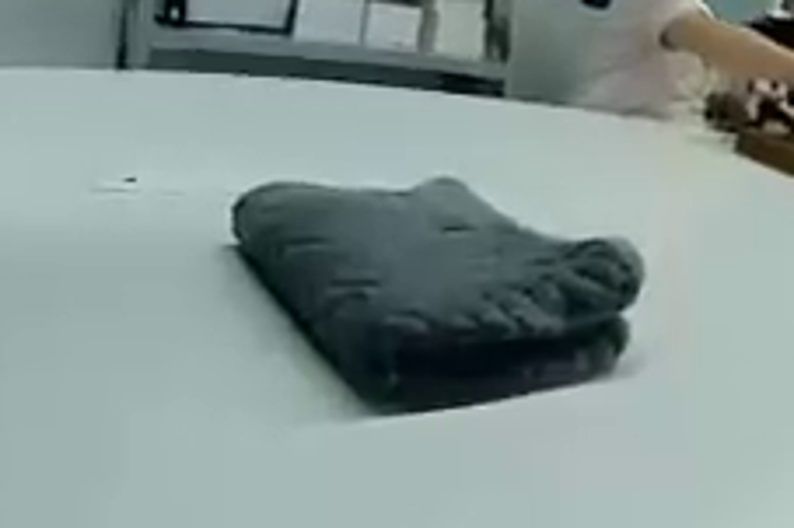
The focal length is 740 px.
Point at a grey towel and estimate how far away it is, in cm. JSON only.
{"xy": [435, 302], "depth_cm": 33.5}
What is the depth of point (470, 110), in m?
1.18
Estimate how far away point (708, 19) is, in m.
1.46
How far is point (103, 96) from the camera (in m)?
0.84
